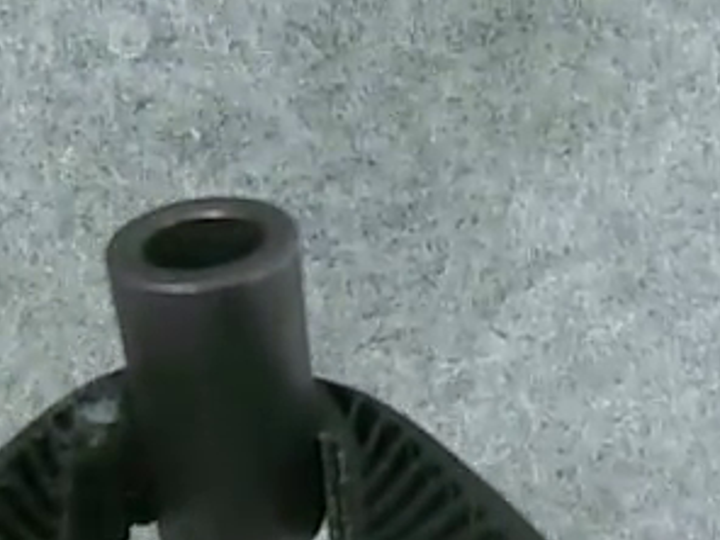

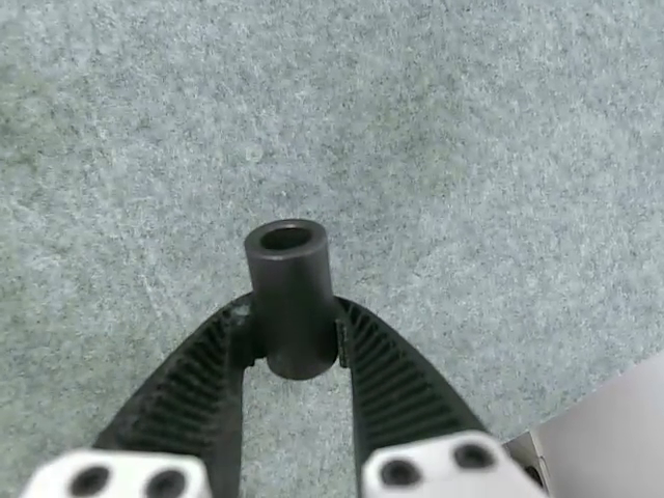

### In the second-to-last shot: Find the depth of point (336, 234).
Its depth is about 27.4 cm.

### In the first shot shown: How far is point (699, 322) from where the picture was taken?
31.1 cm.

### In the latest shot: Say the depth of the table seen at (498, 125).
I'd say 29.8 cm.

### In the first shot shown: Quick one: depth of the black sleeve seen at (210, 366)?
11.4 cm.

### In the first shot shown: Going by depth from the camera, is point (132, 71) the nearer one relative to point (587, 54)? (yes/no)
Yes.

